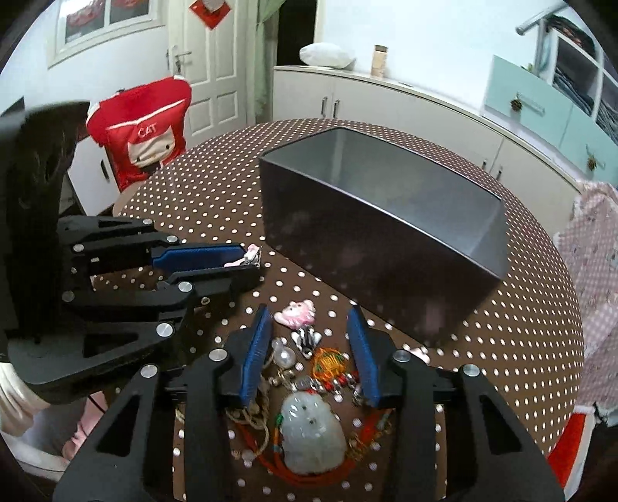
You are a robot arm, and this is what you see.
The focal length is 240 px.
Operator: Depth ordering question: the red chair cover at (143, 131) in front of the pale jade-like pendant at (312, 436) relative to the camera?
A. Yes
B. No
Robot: B
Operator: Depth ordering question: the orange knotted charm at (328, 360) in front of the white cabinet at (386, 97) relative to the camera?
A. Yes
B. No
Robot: A
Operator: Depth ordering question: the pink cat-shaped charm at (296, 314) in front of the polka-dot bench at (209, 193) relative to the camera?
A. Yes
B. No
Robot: A
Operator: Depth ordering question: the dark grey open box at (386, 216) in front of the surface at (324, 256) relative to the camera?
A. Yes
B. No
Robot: A
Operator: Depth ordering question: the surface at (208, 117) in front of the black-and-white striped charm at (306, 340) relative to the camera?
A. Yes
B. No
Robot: B
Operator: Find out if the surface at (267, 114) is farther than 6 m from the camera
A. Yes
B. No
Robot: B
